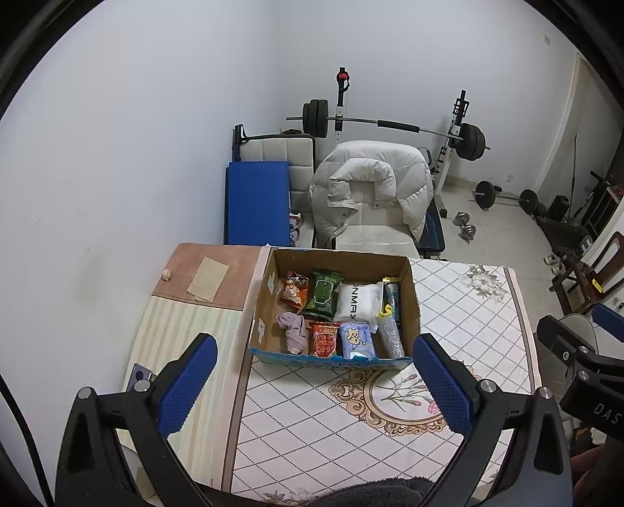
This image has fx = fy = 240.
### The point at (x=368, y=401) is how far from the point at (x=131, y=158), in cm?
79.4 cm or so.

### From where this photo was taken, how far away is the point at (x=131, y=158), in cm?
42.7 cm, roughly.

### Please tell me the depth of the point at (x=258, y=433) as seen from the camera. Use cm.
It's about 39.1 cm away.

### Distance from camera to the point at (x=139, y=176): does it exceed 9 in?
yep

